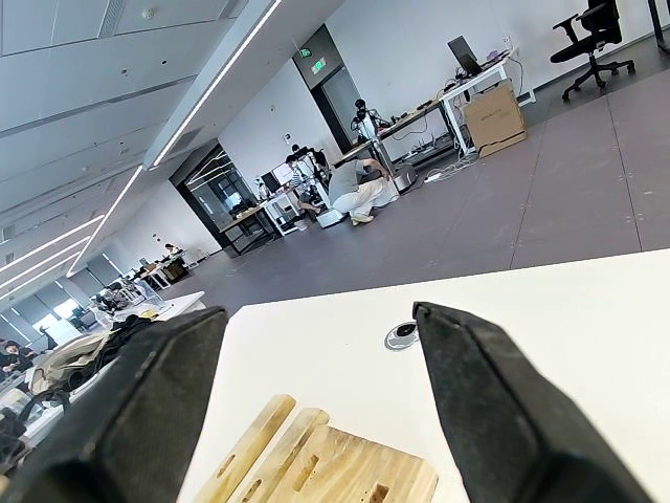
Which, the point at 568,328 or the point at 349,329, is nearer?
the point at 568,328

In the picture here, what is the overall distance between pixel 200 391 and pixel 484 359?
0.07 m

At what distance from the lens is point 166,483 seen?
0.07 metres

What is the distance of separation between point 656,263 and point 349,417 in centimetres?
35.0

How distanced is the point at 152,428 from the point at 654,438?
30.1 centimetres

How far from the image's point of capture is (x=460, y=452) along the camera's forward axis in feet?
0.25

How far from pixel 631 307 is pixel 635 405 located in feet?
0.34

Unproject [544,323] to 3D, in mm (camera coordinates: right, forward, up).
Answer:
(222, 328, -45)

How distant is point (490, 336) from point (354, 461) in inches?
9.59

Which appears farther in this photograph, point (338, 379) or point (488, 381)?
point (338, 379)

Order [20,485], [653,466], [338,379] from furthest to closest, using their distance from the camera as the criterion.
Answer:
[338,379] > [653,466] > [20,485]

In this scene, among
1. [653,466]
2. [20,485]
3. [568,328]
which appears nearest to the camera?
[20,485]

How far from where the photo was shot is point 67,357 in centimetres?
127.0

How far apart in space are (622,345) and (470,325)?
29.2 centimetres

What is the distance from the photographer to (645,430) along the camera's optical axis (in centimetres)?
21.4

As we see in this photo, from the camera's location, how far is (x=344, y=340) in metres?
0.52

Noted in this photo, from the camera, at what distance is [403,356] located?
41.1cm

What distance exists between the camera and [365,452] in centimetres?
27.0

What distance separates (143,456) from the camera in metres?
0.06

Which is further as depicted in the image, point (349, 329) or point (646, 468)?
point (349, 329)

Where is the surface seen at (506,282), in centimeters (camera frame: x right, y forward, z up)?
(22.8, 40.9, -0.3)

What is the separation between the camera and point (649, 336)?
259mm

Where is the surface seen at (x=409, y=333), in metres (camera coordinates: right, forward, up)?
(0.113, 0.443, -0.075)
